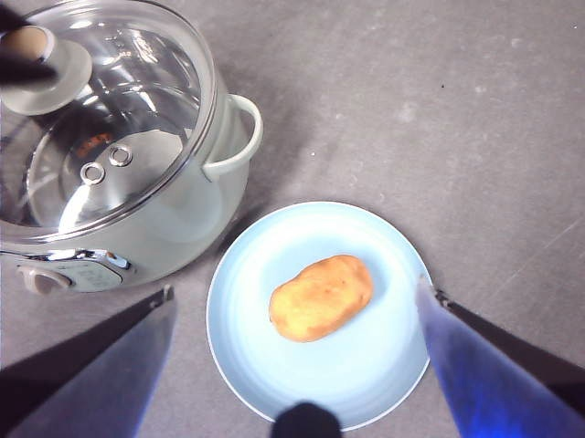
Which direction should a lid resting on the lid be shifted in the image to cover the tan potato instead, left or right?
Answer: Right.
Splitting the image with a vertical line between the lid and the tan potato, is the lid in the left or right part?
Answer: Left.
